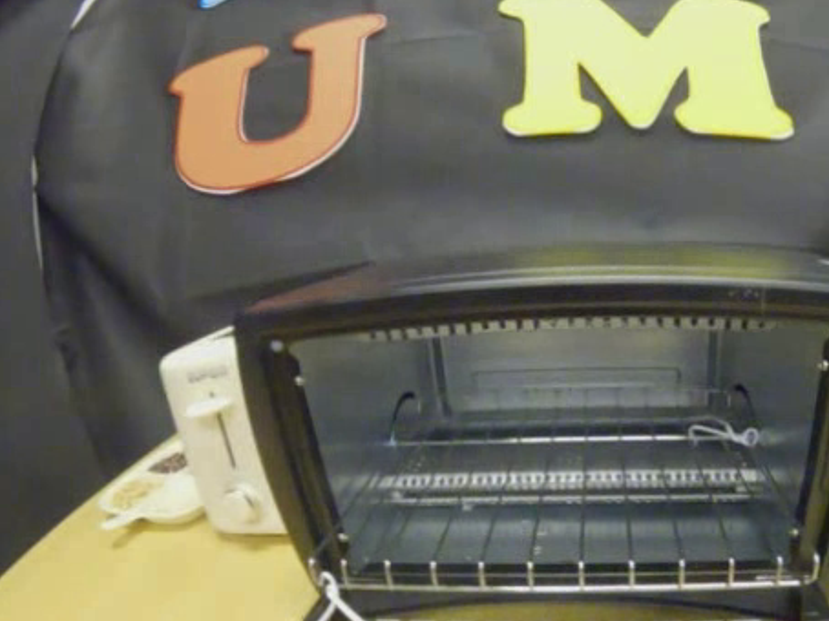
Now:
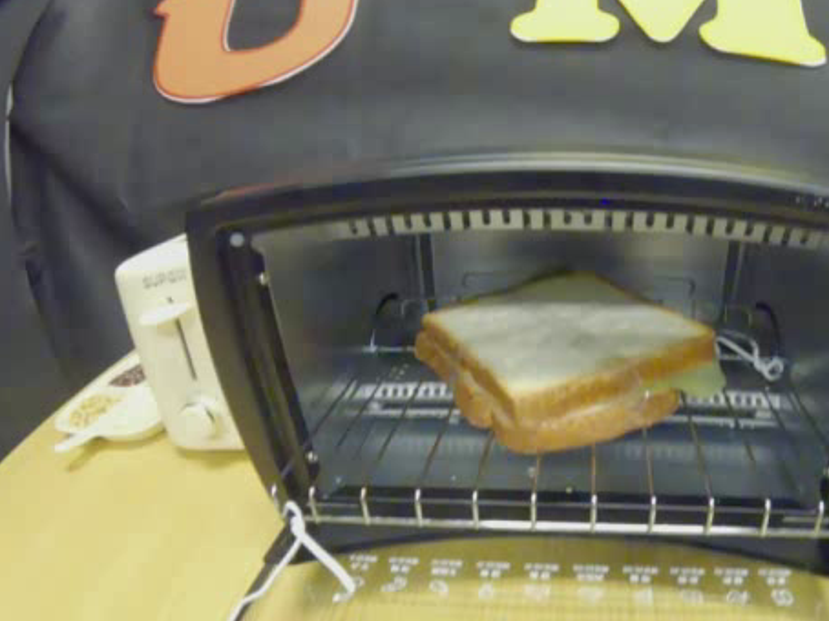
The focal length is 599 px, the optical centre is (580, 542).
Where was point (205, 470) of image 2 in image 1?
[244, 551]
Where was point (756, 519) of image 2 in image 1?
[725, 575]
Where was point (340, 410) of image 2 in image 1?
[366, 498]
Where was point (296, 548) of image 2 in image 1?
[330, 612]
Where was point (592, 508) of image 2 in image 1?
[580, 575]
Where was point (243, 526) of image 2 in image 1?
[280, 601]
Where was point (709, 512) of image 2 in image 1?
[681, 571]
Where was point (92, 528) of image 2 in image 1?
[139, 596]
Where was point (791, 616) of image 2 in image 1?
out of view
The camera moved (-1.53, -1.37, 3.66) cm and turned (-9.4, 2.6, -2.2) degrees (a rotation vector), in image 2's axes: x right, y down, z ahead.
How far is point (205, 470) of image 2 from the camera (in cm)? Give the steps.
In image 1: (244, 551)
Lens distortion: too large to triangulate
Estimated depth ≈ 33.6 cm
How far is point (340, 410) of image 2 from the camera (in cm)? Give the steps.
In image 1: (366, 498)
Lens distortion: too large to triangulate
Estimated depth ≈ 27.1 cm
